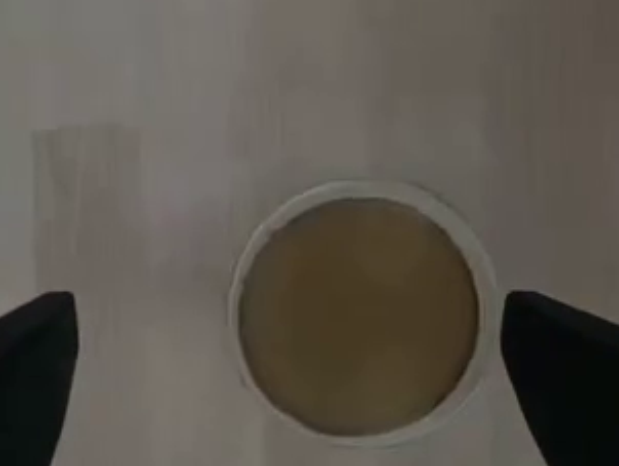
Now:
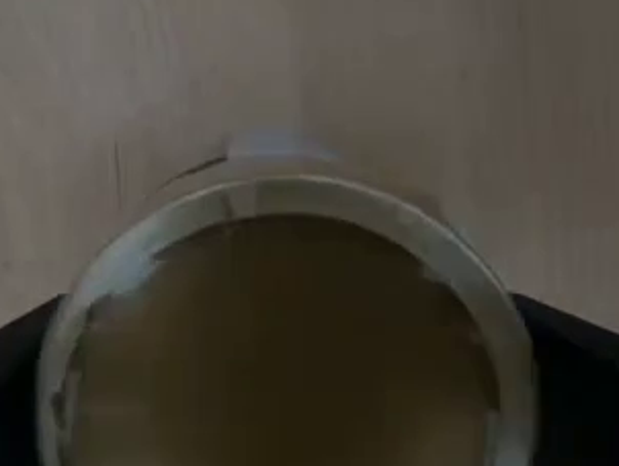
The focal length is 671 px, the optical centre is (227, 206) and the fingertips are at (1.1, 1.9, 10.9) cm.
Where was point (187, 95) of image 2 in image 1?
[285, 169]
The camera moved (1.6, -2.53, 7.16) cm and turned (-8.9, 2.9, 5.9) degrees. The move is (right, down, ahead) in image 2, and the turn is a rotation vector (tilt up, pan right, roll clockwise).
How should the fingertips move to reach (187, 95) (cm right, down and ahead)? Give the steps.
Match in image 1: (285, 169)
Lens distortion: small
Corrected for the turn = (285, 169) rotated by (8.9, -2.9, -5.9) degrees = (242, 59)
Shift in x = 242 - 187 = 55 px
Pixels from centre = 242 - 227 = 15 px
Depth = (focal length * move right - pixels from centre * move ahead) / shift = (671 * 1.6 - 15 * 7.16) / 55 = (1073.6 - 107.4) / 55 = 966.2 / 55 = 17.6 cm
Right of the camera = (x - centre x) * depth / focal length = (187 - 227) * 17.6 / 671 = -1.0 cm
Down from the camera = (y - centre y) * depth / focal length = (95 - 206) * 17.6 / 671 = -2.9 cm
Offset = (right, down, depth) - fingertips = (-1.0, -2.9, 17.6) - (1.1, 1.9, 10.9) = (-2.1, -4.8, 6.7) cm
Would the fingertips close on that exact spot? no
